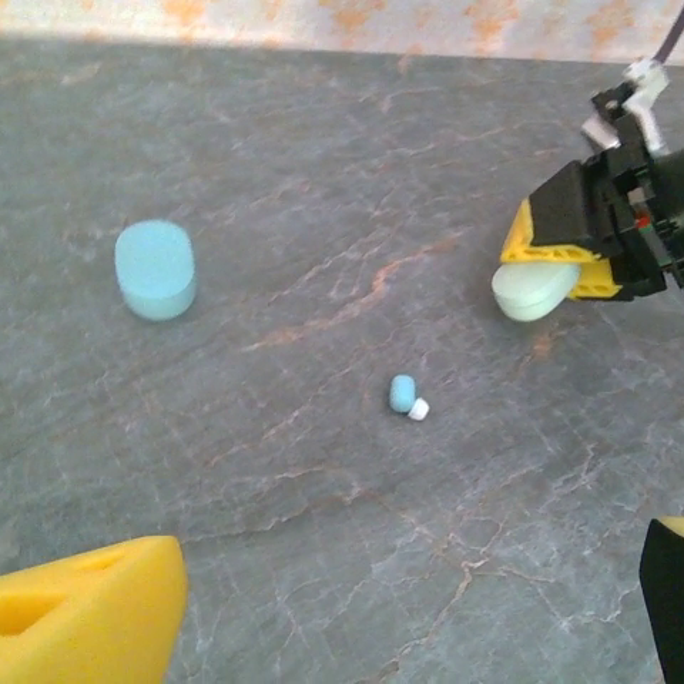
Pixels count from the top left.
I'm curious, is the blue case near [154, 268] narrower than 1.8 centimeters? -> no
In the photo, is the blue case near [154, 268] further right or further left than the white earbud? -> left
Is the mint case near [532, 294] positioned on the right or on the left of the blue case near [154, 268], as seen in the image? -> right
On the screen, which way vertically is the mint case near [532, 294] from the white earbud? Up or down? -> up
